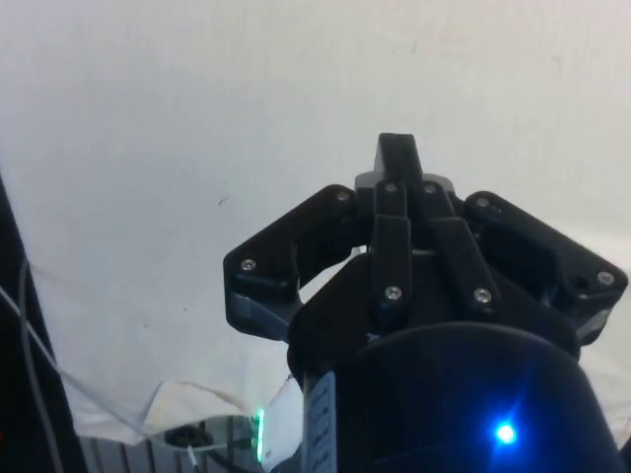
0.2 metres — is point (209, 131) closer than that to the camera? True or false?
False
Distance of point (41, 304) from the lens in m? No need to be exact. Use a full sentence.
The picture puts point (41, 304) at a depth of 0.73 metres.
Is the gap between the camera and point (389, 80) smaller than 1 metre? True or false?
True
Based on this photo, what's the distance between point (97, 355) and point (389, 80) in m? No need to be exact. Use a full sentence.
The vector from point (97, 355) to point (389, 80) has a length of 0.51 metres.
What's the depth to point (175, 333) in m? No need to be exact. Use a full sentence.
Point (175, 333) sits 0.76 metres from the camera.
